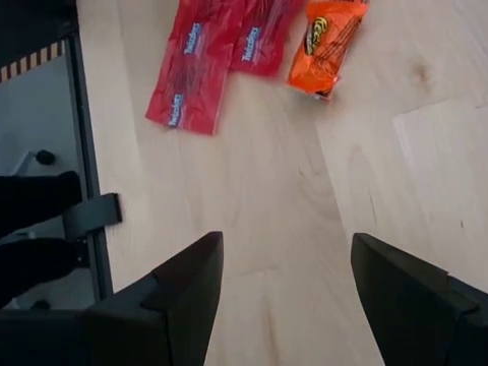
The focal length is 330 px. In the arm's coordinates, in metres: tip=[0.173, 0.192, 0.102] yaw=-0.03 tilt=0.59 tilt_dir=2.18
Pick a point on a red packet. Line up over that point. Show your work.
Red packet: pixel (187, 96)
Where the gripper would land: (338, 230)
Gap right in the picture ≈ -0.111 m
Gap up in the picture ≈ 0.102 m
Picture right, in the arm's axes = (cos(yaw), sin(yaw)) = (cos(-0.03), sin(-0.03)) = (1.000, -0.030)
Picture up, in the arm's axes = (-sin(yaw), cos(yaw)) = (0.030, 1.000)
Move = gap right · picture right + gap up · picture up = -0.111 · (1.000, -0.030) + 0.102 · (0.030, 1.000) = (-0.108, 0.105) m
New position = tip + move = (0.173, 0.192) + (-0.108, 0.105) = (0.065, 0.297) m
Length of the move = √((-0.108)² + 0.105²) = 0.151 m
Lined up before the move (within 0.02 m)? 0.151 ≥ 0.02, so no
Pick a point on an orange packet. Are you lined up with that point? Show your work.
Orange packet: pixel (318, 65)
Where the gripper would land: (338, 230)
Gap right in the picture ≈ -0.007 m
Gap up in the picture ≈ 0.103 m
Picture right, in the arm's axes = (cos(yaw), sin(yaw)) = (cos(-0.03), sin(-0.03)) = (1.000, -0.030)
Picture up, in the arm's axes = (-sin(yaw), cos(yaw)) = (0.030, 1.000)
Move = gap right · picture right + gap up · picture up = -0.007 · (1.000, -0.030) + 0.103 · (0.030, 1.000) = (-0.004, 0.103) m
New position = tip + move = (0.173, 0.192) + (-0.004, 0.103) = (0.169, 0.295) m
Length of the move = √((-0.004)² + 0.103²) = 0.103 m
Lined up (within 0.02 m)? 0.103 ≥ 0.02, so no
